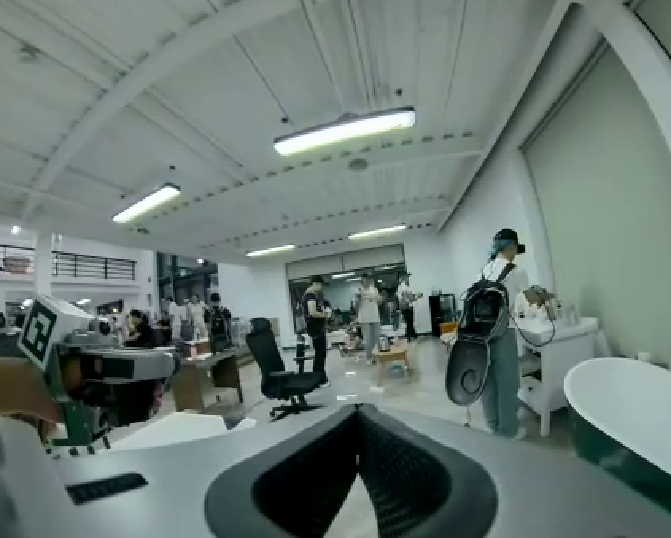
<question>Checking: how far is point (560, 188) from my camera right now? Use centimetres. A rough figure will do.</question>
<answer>155</answer>
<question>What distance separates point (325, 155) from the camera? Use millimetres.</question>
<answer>2674</answer>
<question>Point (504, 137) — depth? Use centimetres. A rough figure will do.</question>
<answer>207</answer>
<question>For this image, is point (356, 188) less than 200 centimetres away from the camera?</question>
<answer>no</answer>
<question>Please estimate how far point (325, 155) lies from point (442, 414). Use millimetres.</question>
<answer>2997</answer>
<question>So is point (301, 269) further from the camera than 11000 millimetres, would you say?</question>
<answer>no</answer>
